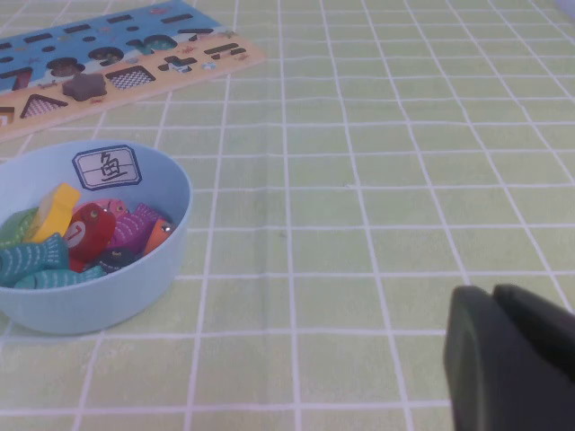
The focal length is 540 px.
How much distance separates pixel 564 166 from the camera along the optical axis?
1.228 ft

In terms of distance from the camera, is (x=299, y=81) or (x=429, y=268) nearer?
(x=429, y=268)

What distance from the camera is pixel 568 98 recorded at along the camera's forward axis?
44.6 cm

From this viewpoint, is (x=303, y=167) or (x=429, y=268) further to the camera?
(x=303, y=167)

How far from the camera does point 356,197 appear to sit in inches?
13.82

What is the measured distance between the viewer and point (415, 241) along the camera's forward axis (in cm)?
31.9

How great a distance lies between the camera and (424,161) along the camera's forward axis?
38.1 centimetres

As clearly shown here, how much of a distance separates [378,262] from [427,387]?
80 mm

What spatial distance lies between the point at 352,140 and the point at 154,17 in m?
0.31

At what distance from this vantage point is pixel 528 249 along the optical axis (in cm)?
31.4

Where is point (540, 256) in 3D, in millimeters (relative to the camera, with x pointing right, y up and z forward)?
(147, -20, 309)

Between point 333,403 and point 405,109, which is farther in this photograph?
point 405,109

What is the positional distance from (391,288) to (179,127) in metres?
0.22

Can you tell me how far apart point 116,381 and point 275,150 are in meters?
0.20

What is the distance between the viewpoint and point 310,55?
0.51 m

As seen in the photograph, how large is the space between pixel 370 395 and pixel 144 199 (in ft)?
0.57

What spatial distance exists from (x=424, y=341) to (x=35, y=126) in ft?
1.08

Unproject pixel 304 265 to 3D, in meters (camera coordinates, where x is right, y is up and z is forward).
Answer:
(0.013, -0.025, 0.305)

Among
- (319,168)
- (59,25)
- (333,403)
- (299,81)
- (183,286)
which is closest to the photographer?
(333,403)

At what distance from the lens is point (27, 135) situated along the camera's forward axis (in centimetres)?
41.3

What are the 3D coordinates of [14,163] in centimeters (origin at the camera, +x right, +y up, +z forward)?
(-14.9, 3.2, 30.7)

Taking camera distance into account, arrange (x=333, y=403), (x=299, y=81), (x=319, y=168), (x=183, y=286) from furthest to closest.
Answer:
1. (x=299, y=81)
2. (x=319, y=168)
3. (x=183, y=286)
4. (x=333, y=403)

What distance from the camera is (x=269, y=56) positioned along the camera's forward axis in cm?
51.4
